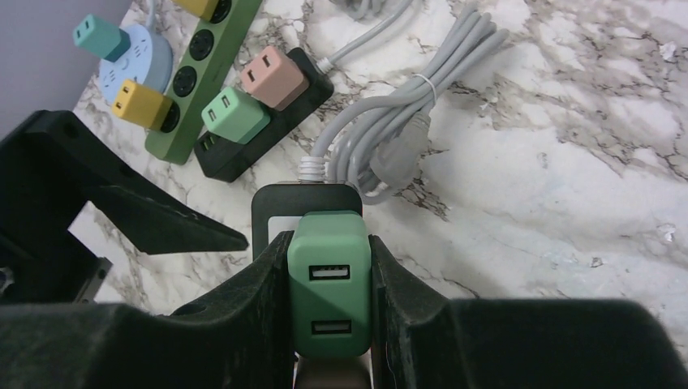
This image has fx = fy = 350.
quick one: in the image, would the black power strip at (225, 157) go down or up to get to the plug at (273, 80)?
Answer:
Up
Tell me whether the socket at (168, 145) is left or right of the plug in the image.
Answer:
Left
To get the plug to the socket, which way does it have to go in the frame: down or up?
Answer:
Down
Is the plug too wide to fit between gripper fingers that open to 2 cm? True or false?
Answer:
True
